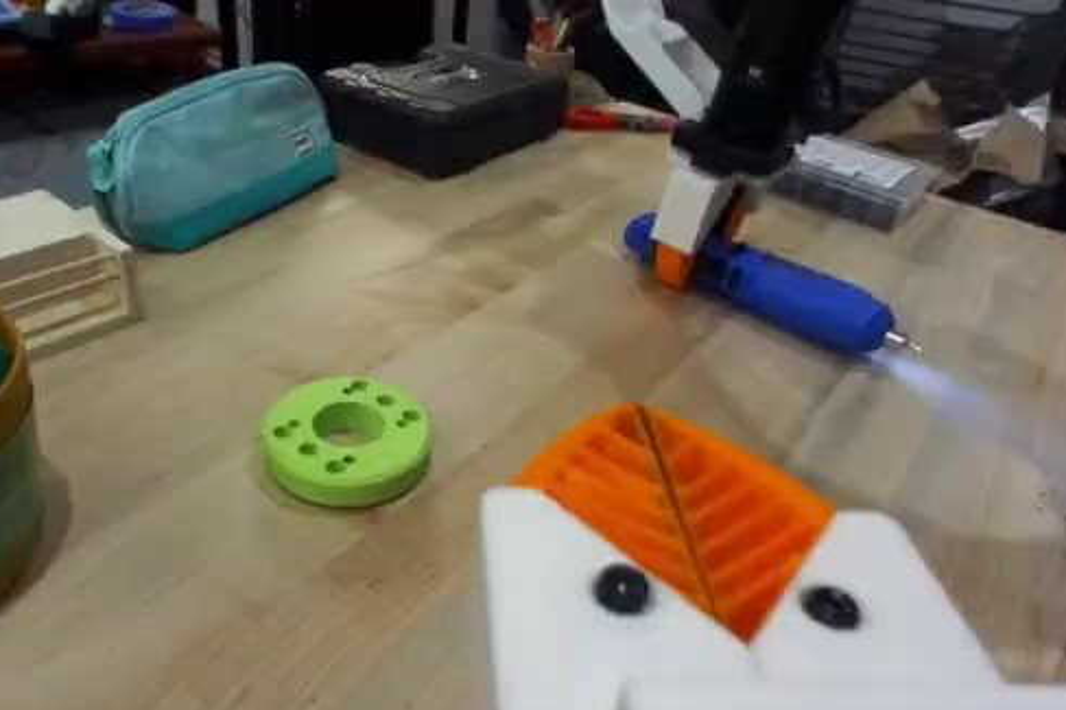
Prompt: is the bright-green disc thinner than 6 centimeters across
Response: no

Prompt: How far off is the bright-green disc from whoever took this picture (centimeters)? No need to be exact.
Response: Close to 44 centimeters.

